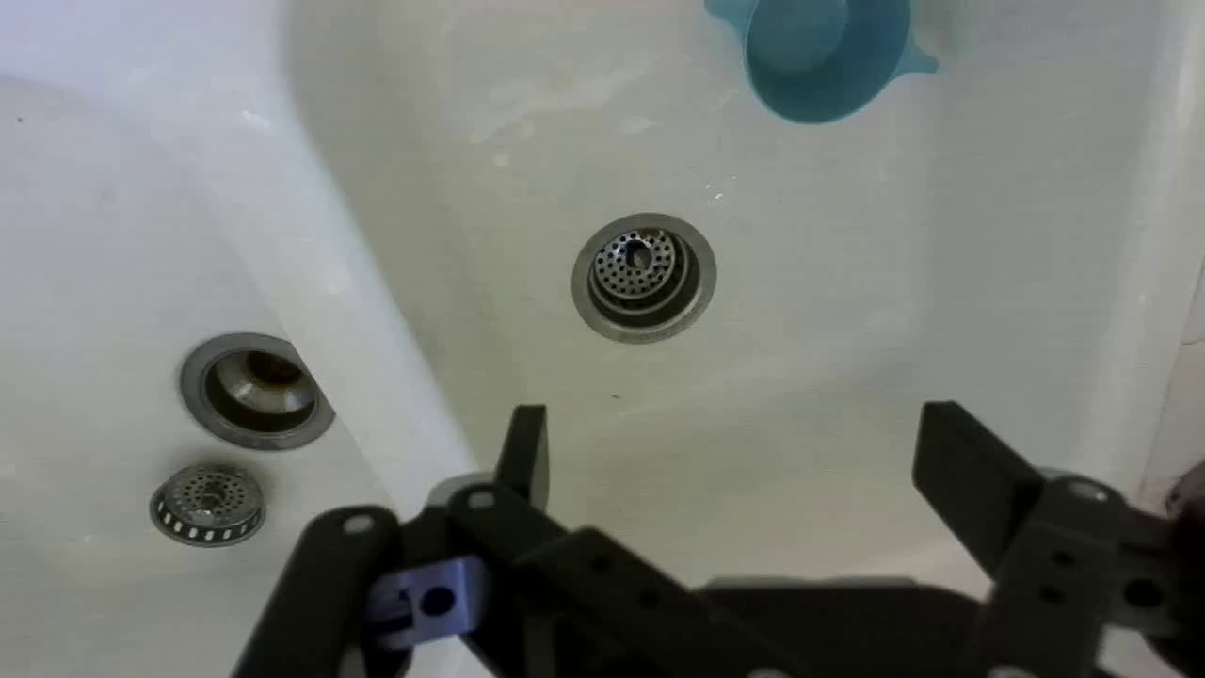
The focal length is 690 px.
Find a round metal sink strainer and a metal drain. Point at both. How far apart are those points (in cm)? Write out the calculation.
Round metal sink strainer: at (207, 505), depth ≈ 57.6 cm
Metal drain: at (646, 260), depth ≈ 53.5 cm
Offset across the image ≈ 41.4 cm
Depth offset = 57.6 - 53.5 = 4.1 cm
Distance = √(offset across the image² + depth offset²) = √(41.4² + 4.1²) = 41.6 cm
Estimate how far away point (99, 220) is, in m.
0.456
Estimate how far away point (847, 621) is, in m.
0.089
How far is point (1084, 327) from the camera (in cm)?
47.4
